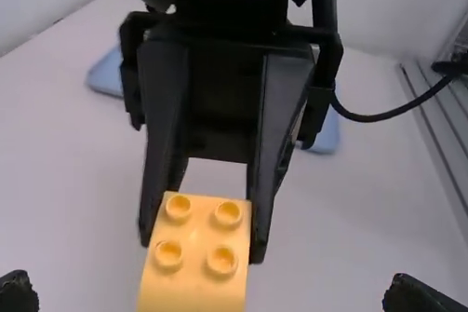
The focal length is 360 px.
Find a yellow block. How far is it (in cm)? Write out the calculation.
Location: (194, 279)
Opposite edges: (143, 270), (245, 282)
Size in the image = √((245 - 143)² + (282 - 270)²) = 103 px
Physical size ≈ 3.0 cm
Depth = focal length × physical size / size in the image = 360 × 3.0 / 103 = 10.5 cm
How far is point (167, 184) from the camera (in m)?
0.127
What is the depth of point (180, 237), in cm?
11.1
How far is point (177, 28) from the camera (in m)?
0.156
